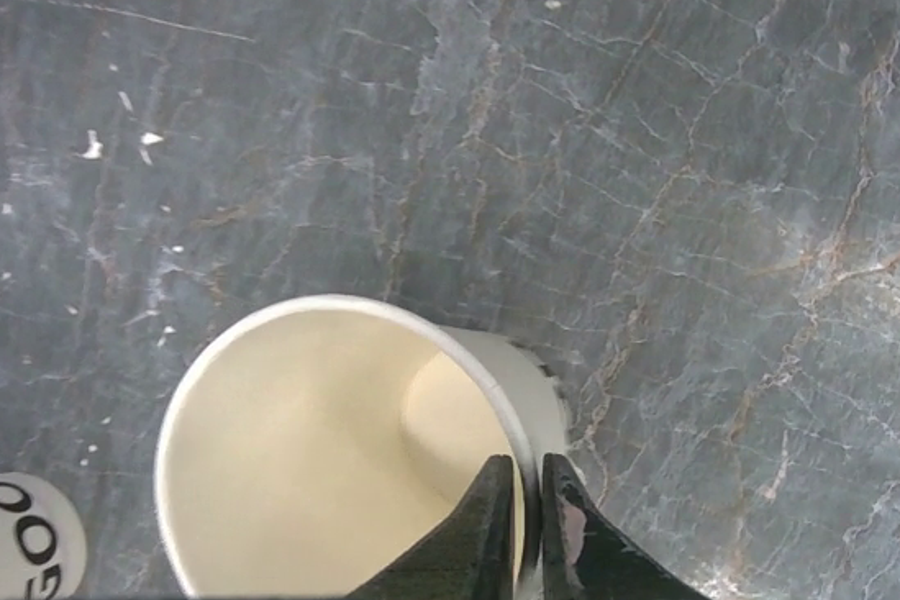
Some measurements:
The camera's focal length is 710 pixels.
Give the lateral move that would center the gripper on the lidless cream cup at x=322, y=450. 0.055 m to the left
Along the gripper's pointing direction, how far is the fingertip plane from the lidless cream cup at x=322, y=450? around 0.026 m
